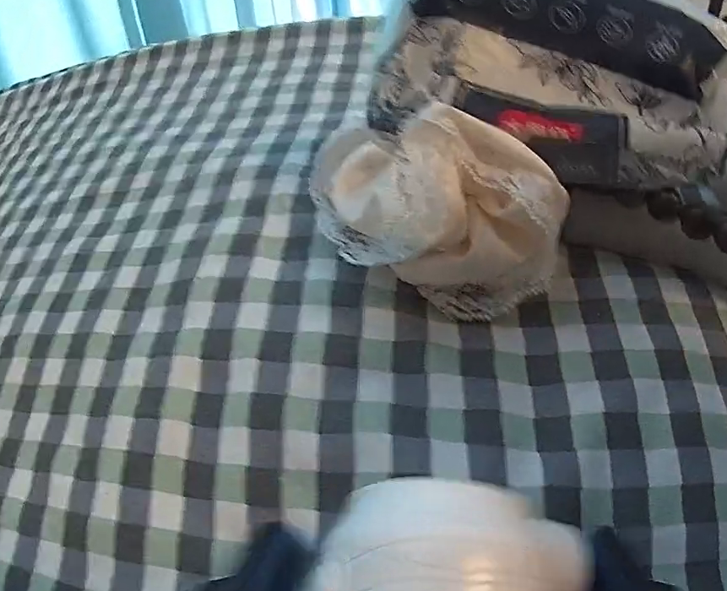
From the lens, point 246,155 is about 7.5 in away.
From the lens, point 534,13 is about 5.1 in away.
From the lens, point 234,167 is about 7.3 in away.
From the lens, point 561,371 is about 4.5 in away.
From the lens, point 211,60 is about 10.4 in away.
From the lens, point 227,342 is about 5.1 in away.
